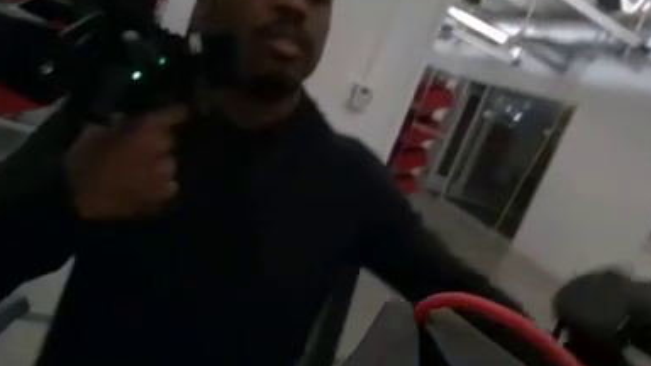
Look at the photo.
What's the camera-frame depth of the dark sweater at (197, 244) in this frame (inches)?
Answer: About 27.0 inches.
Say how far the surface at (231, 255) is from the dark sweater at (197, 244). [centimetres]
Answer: Straight line: 4.3 centimetres.
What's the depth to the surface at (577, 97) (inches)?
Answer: Roughly 216.4 inches.
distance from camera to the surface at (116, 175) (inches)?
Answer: I'd say 17.6 inches.
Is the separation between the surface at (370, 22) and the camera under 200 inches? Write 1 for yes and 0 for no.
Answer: 1
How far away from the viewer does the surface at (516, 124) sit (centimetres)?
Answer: Around 566.9 centimetres.
